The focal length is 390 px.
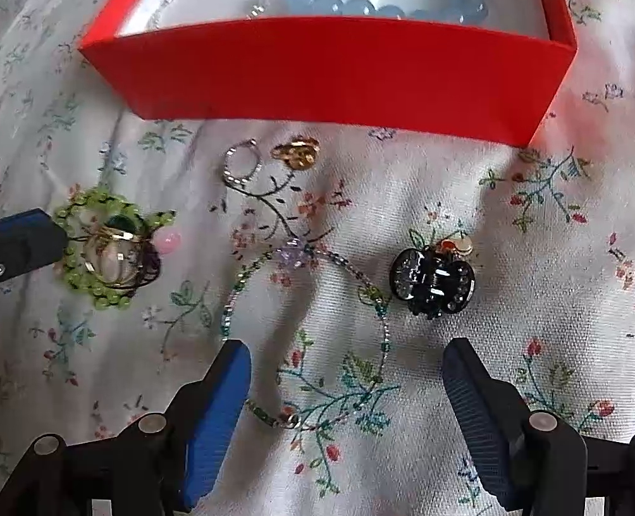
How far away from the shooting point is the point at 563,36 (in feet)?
0.280

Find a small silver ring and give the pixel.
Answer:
[240, 163]

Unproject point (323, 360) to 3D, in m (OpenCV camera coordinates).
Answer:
(0.002, 0.034, 0.126)

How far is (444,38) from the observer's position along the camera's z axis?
0.092m

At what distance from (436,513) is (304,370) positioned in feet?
0.218

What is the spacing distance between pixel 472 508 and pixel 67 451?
0.385ft

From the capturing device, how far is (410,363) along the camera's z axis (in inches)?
4.83

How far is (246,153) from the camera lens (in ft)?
0.500

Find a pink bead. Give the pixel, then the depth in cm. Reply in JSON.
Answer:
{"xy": [171, 240], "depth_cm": 15.3}

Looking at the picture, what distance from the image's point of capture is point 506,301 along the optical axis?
11.7cm

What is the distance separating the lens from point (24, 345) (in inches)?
5.96

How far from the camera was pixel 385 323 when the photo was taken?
0.127 meters

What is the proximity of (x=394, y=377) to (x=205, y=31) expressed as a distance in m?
0.128

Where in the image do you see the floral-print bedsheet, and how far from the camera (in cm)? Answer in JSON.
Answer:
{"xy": [631, 283], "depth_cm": 10.4}

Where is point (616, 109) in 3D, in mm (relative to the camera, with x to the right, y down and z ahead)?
(125, -62, 120)

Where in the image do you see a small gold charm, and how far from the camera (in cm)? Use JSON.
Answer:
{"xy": [297, 152], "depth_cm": 14.7}

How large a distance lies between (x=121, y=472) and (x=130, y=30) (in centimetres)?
16.5

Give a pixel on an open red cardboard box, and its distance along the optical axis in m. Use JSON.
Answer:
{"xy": [340, 71], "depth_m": 0.116}

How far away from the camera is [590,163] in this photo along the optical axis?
0.384 ft

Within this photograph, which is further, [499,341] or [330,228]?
[330,228]

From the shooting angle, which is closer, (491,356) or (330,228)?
(491,356)

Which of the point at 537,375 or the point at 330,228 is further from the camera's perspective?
the point at 330,228
